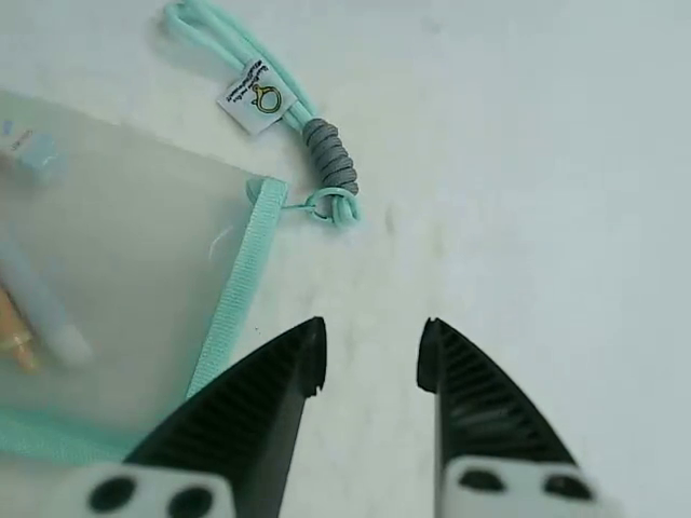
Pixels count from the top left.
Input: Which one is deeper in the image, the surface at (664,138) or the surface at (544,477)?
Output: That would be the surface at (664,138).
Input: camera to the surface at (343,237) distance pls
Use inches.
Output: 8.8 inches or so.
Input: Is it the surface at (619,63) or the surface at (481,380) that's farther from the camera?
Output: The surface at (619,63) is the more distant one.
